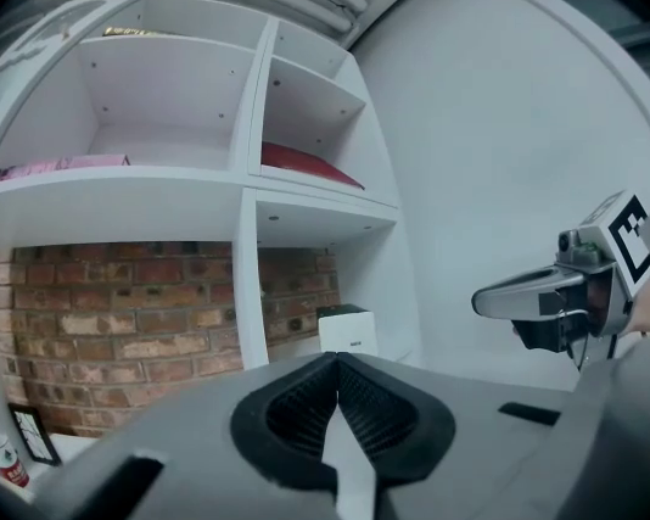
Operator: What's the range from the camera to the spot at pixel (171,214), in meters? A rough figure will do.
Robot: 0.23
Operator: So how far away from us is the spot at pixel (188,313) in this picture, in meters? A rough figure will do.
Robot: 0.38
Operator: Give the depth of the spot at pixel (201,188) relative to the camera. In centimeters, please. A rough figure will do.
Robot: 18
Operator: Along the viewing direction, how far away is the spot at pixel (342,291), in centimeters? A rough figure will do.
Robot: 49
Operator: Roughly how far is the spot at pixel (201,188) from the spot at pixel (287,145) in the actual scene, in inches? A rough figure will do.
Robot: 17
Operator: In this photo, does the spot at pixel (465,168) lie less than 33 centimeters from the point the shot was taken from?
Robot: Nope.
